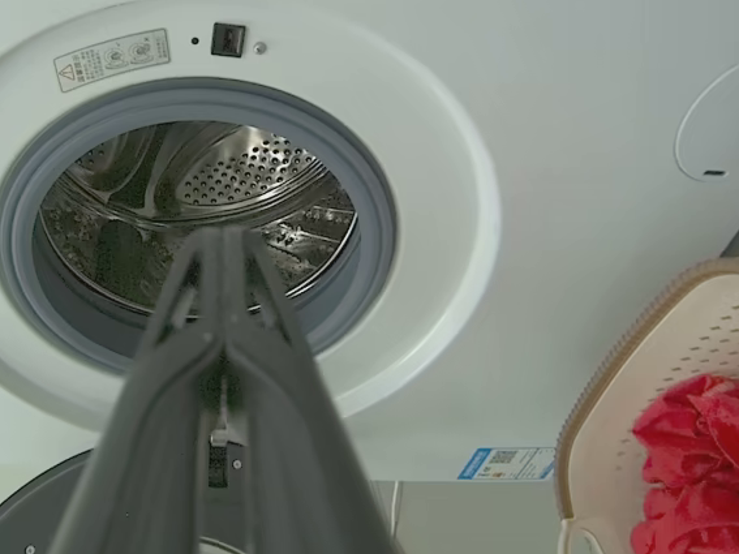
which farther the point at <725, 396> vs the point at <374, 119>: point at <725, 396>
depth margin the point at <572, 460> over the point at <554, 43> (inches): 7.3
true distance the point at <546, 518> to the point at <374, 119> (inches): 25.2
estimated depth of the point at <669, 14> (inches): 18.1
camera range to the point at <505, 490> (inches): 40.3
